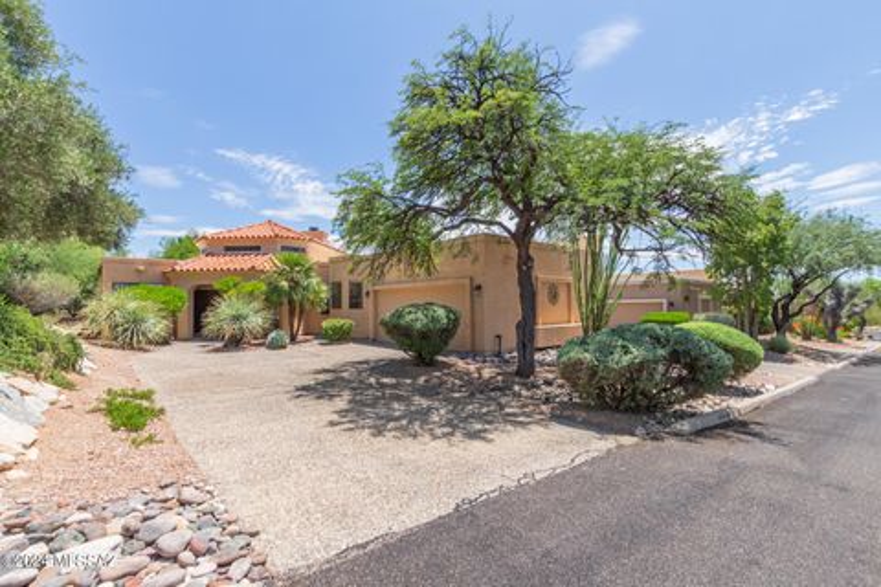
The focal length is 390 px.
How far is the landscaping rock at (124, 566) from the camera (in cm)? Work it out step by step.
Edge pixels: (98, 575), (150, 560)
Real size ≈ 38.4 cm
Size in pixels = √((150 - 98)² + (575 - 560)²) = 54 px
Depth = focal length · real size / size in pixels = 390 · 38.4 / 54 = 277.3 cm
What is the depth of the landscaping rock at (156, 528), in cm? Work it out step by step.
Edge pixels: (136, 539), (177, 515)
Real size ≈ 38.5 cm
Size in pixels = √((177 - 136)² + (539 - 515)²) = 48 px
Depth = focal length · real size / size in pixels = 390 · 38.5 / 48 = 312.8 cm
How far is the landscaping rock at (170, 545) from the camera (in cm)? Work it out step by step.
Edge pixels: (160, 555), (190, 530)
Real size ≈ 30.8 cm
Size in pixels = √((190 - 160)² + (555 - 530)²) = 39 px
Depth = focal length · real size / size in pixels = 390 · 30.8 / 39 = 308.0 cm
